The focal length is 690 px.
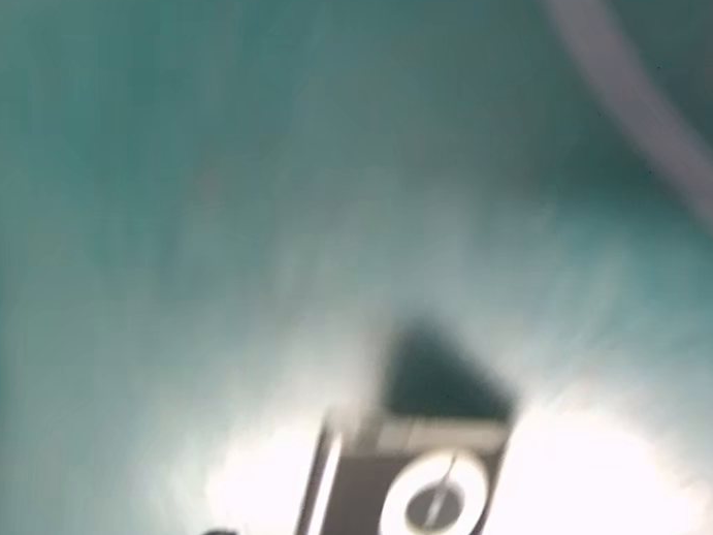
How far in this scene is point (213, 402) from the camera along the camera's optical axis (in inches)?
7.82

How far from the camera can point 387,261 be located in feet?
0.58

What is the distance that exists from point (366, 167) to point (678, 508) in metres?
0.11

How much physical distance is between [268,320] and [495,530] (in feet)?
0.24

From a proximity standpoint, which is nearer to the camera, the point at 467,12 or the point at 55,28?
the point at 467,12

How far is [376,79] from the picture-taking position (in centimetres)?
16.9

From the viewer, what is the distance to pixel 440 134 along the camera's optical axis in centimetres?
16.5

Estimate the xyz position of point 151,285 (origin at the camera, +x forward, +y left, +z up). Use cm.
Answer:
(19.9, 4.7, -0.3)

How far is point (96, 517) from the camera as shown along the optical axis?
0.22m

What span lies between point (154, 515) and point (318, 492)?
7.0 centimetres

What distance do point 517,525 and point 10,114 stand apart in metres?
0.16

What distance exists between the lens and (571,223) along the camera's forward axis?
0.516ft

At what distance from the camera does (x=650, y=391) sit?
0.16 metres

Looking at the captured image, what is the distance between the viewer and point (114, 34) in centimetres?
19.1

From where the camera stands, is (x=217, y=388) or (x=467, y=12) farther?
(x=217, y=388)

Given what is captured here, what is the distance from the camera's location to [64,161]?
202 mm

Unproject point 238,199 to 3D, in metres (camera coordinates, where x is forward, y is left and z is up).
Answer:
(0.187, 0.026, 0.016)

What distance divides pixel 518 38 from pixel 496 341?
68mm

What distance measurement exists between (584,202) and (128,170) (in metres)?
0.11

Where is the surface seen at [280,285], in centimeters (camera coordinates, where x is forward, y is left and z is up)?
(18.7, 1.6, -0.3)
